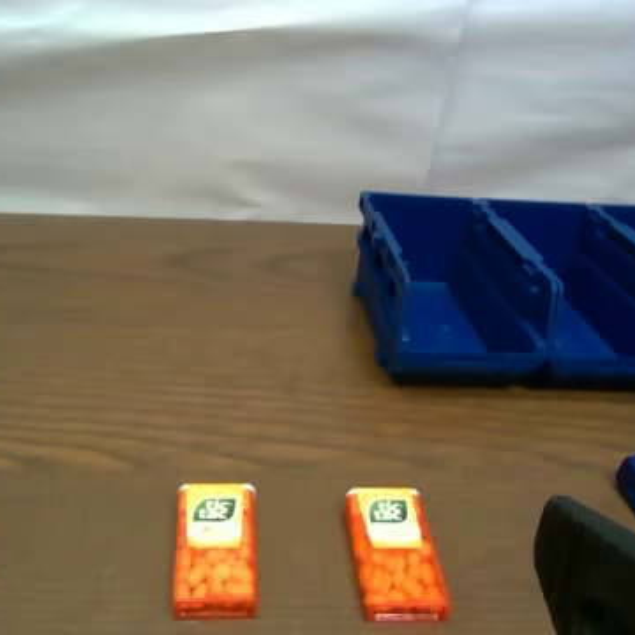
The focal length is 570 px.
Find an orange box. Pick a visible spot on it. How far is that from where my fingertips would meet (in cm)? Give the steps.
Where the fingertips would meet: at (250, 530), depth ≈ 9.6 cm
Orange box: at (216, 552), depth ≈ 26.6 cm
Forward = object depth − fingertip depth = 26.6 − 9.6 = 17.0 cm
Right of the fingertips ≈ -1.5 cm
Down from the fingertips ≈ 7.3 cm
Distance = √(forward² + right² + down²) = √(17.0² + (-1.5)² + 7.3²) = 18.6 cm
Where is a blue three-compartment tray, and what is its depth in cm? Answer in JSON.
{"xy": [517, 290], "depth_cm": 39.1}
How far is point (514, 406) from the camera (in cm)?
37.9
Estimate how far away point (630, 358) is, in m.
0.38
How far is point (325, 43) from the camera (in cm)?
51.3
